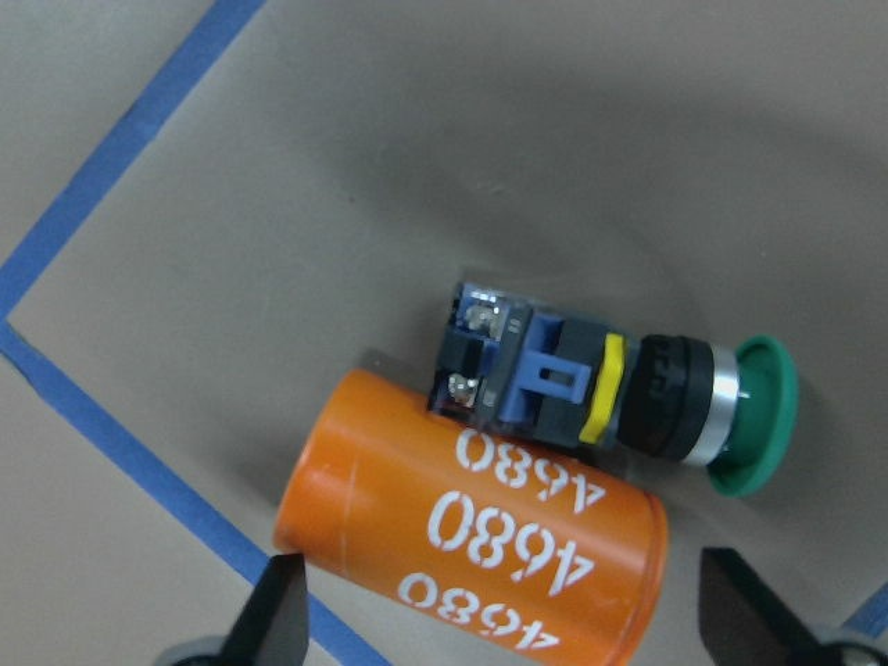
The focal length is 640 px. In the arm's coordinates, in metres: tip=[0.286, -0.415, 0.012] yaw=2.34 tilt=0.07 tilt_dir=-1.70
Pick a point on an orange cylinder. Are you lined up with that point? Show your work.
Orange cylinder: pixel (516, 544)
Spot straight below the gripper: (497, 566)
Gap right in the image ≈ 0.004 m
Gap up in the image ≈ 0.014 m
Image right, in the arm's axes = (cos(yaw), sin(yaw)) = (cos(2.34), sin(2.34)) = (-0.696, 0.718)
Image up, in the arm's axes = (-sin(yaw), cos(yaw)) = (-0.718, -0.696)
Move = gap right * image right + gap up * image up = 0.004 * (-0.696, 0.718) + 0.014 * (-0.718, -0.696) = (-0.013, -0.007) m
Target = tip + move = (0.286, -0.415) + (-0.013, -0.007) = (0.273, -0.422) m
Distance to move = sqrt((-0.013)^2 + (-0.007)^2) = 0.015 m
Lined up (within 0.02 m)? 0.015 < 0.02, so yes
